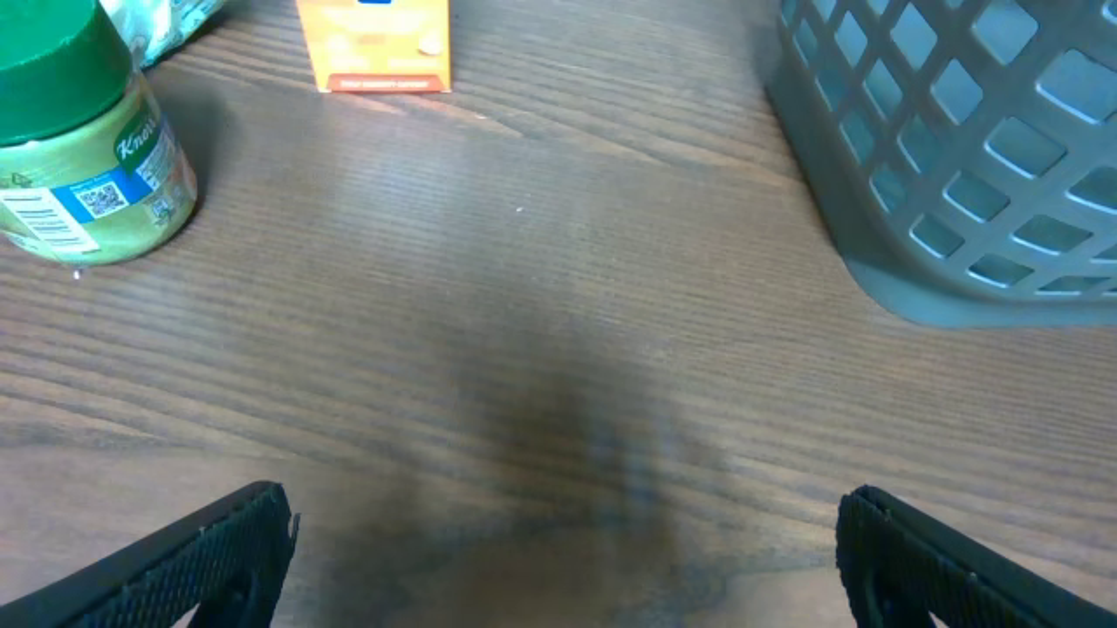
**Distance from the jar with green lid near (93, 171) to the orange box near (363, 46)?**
About 13.2cm, straight-line.

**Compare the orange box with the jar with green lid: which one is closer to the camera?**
The nearer one is the jar with green lid.

